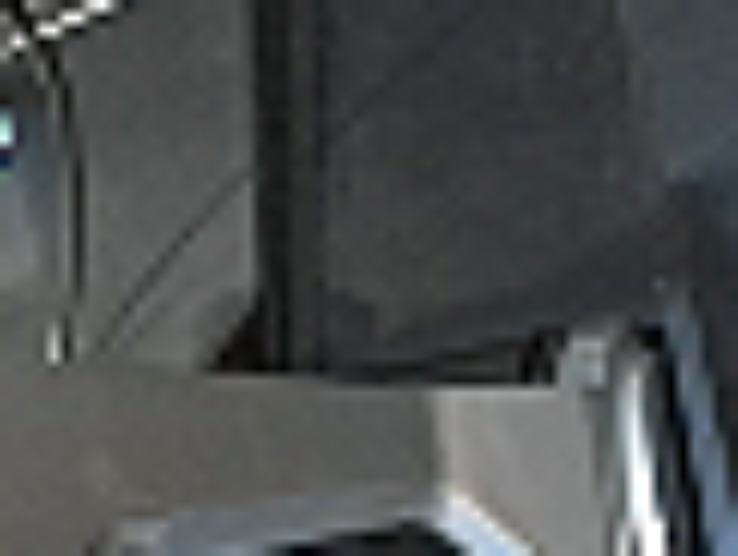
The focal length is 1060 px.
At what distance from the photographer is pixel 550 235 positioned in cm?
47.5

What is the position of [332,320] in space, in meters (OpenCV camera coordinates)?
(-0.016, 0.021, 0.518)

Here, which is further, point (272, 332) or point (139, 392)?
point (272, 332)

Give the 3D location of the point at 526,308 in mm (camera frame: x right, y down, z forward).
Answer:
(71, 14, 469)

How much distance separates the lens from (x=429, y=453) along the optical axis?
0.813 ft

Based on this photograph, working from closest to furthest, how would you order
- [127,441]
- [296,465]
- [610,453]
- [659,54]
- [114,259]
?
[127,441] < [296,465] < [610,453] < [659,54] < [114,259]

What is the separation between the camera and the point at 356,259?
523 millimetres

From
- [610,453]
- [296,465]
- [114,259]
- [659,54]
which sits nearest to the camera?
[296,465]

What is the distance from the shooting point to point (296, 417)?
0.674ft

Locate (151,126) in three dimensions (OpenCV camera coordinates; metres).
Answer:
(-0.112, -0.078, 0.571)

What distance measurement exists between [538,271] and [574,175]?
0.159 feet

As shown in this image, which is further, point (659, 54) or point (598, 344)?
point (659, 54)

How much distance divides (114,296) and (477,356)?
0.646 ft

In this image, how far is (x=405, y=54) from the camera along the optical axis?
1.815 ft

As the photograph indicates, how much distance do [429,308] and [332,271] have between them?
2.35 inches

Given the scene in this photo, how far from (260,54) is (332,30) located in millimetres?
50

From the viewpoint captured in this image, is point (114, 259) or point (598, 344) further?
point (114, 259)

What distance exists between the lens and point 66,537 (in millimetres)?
146

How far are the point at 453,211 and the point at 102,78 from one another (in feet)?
0.717

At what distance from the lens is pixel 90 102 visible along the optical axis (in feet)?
1.946

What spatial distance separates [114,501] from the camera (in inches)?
6.11

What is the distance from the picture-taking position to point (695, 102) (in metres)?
0.431

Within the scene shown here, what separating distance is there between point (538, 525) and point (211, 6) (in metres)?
0.382
